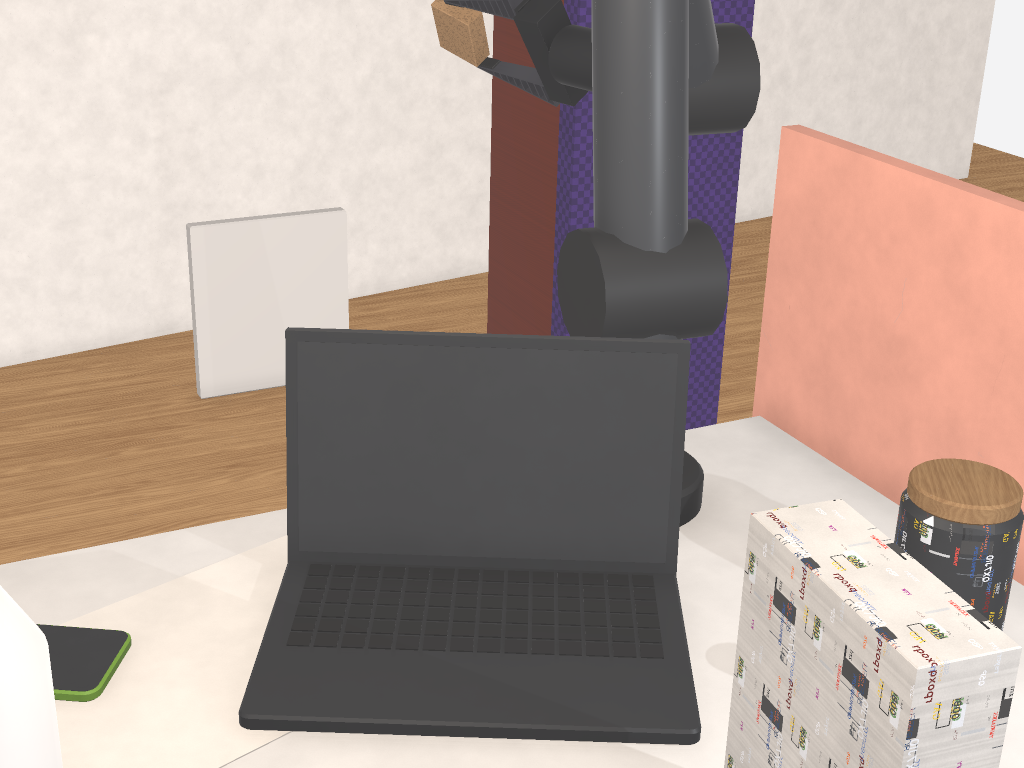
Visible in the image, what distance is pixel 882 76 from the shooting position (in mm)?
5329

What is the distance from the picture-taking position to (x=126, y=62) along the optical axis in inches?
143.52

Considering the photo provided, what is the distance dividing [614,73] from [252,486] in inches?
87.02

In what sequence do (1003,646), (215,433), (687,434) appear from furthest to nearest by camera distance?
1. (215,433)
2. (687,434)
3. (1003,646)

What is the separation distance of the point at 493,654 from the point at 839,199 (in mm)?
529

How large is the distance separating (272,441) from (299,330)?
2.345 m

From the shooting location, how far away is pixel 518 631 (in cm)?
101.1

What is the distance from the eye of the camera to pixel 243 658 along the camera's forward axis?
994mm

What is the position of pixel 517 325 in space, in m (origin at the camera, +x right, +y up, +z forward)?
(0.013, 0.141, 3.410)

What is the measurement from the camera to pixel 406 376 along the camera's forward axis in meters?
1.057

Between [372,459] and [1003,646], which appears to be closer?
[1003,646]

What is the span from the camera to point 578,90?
140.6cm

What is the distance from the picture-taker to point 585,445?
106.8 cm

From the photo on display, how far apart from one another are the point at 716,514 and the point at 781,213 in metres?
0.302

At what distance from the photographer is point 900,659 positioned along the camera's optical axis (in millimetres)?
640

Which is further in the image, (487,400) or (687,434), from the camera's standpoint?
(687,434)

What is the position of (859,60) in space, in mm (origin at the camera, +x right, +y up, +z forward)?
(1281, 1192, 5227)
